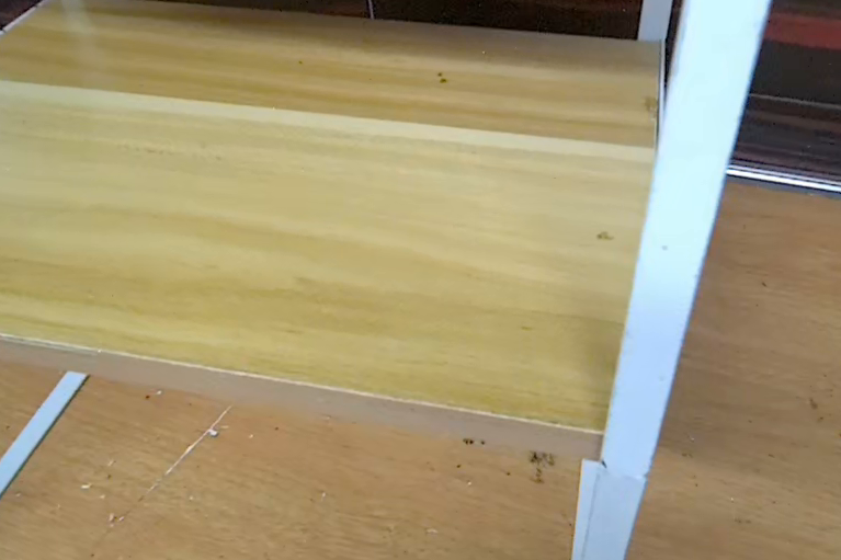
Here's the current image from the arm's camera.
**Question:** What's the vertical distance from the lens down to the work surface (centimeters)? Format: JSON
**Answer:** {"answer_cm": 30.4}

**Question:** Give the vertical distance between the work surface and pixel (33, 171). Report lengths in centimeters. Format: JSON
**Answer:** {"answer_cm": 16.3}

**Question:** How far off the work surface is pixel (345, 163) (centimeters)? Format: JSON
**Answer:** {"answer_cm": 16.2}

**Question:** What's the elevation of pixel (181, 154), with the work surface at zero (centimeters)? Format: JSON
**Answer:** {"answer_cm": 16.3}

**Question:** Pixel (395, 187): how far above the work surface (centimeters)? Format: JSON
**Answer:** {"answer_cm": 16.2}

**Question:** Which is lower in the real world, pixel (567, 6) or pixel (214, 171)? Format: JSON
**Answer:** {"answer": "pixel (567, 6)"}

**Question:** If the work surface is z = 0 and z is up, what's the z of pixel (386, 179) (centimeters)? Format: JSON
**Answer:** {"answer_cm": 16.2}

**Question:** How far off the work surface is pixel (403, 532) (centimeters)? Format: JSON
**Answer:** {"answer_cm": 0.0}

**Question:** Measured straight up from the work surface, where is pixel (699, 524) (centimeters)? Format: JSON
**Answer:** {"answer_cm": 0.0}

